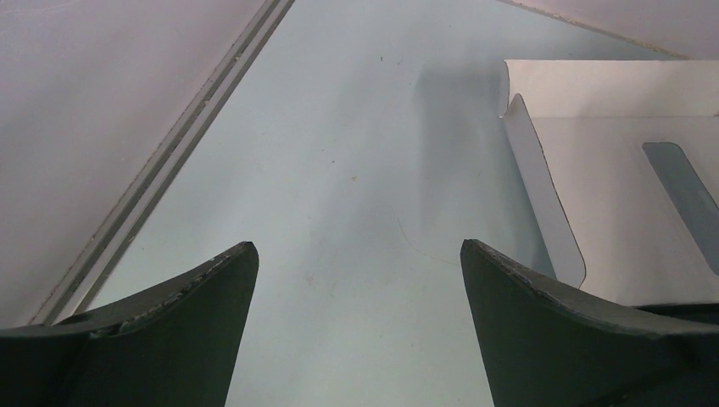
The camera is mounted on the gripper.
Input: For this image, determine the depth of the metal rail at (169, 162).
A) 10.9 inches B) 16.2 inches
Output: B
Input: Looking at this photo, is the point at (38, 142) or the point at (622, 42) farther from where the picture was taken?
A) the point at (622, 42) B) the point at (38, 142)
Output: A
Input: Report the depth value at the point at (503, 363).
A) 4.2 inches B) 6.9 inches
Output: A
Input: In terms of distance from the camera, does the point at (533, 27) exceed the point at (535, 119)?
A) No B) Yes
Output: B
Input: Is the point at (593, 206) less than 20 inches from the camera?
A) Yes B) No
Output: A
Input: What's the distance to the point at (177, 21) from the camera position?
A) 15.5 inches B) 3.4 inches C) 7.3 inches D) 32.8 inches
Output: A
